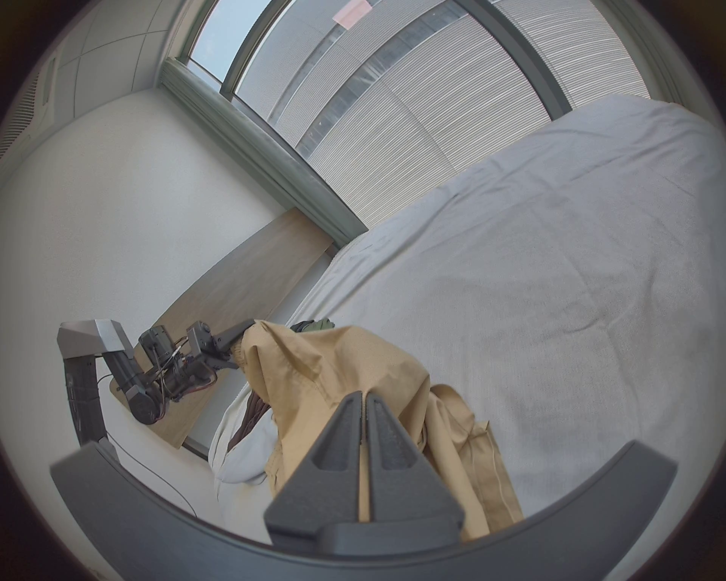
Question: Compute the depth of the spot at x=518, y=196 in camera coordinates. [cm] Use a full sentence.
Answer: As far as I can tell, the spot at x=518, y=196 is 32.9 cm from the camera.

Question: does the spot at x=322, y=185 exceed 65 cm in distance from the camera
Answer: yes

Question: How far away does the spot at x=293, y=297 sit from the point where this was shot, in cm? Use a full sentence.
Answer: The estimated depth of the spot at x=293, y=297 from the camera is 116.1 cm.

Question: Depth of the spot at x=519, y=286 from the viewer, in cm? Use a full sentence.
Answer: The distance from the camera to the spot at x=519, y=286 is 21.0 cm.

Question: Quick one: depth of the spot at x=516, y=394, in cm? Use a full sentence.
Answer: From where the picture was taken, the spot at x=516, y=394 is about 13.7 cm away.

